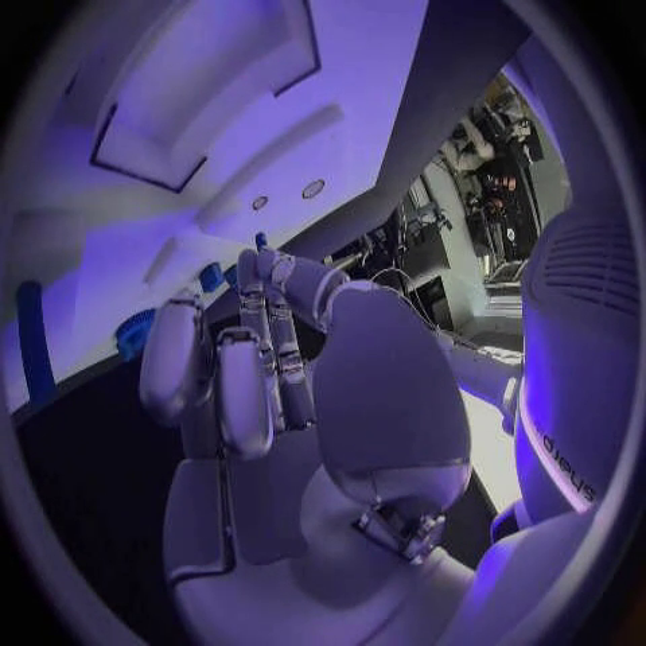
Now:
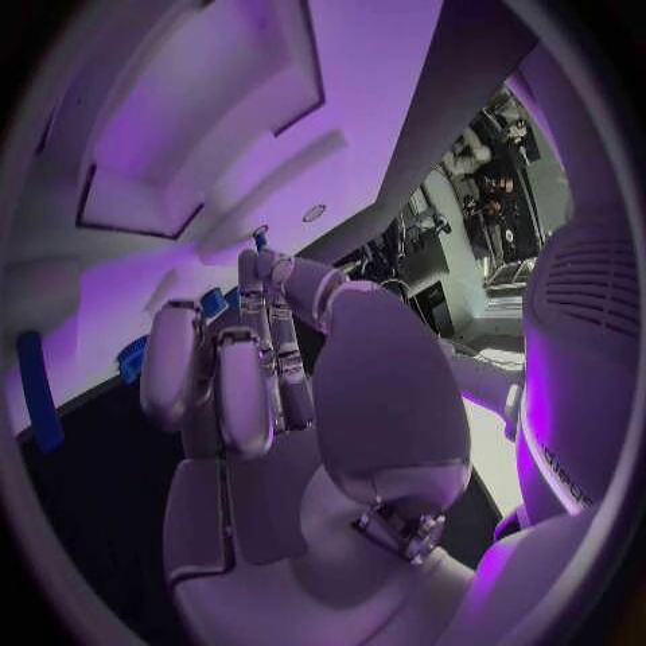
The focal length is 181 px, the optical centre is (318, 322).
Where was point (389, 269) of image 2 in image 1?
[389, 260]
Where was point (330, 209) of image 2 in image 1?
[329, 186]
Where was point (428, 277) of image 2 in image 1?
[429, 272]
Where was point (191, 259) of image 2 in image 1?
[192, 228]
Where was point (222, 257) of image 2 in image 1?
[222, 229]
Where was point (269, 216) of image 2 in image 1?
[269, 187]
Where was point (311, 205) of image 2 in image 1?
[310, 180]
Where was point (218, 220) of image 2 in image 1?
[219, 186]
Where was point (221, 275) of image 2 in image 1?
[220, 249]
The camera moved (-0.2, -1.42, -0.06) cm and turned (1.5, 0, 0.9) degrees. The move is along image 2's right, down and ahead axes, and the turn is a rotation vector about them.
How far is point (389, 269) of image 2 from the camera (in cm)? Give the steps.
Same point in image 1: (389, 260)
Lens distortion: too large to triangulate
Depth by eye: about 71.7 cm
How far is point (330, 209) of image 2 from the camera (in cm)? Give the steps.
Same point in image 1: (329, 186)
Lens distortion: too large to triangulate
Depth by eye: about 16.8 cm
